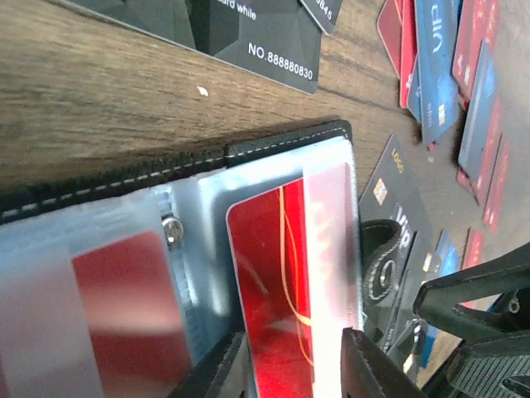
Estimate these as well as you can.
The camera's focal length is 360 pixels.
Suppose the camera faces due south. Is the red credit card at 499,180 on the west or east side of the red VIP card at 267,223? West
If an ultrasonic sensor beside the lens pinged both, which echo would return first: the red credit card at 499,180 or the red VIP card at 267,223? The red VIP card
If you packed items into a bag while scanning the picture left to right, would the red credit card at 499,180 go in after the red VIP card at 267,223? Yes
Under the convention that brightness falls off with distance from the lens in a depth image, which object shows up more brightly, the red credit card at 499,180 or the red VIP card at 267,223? The red VIP card
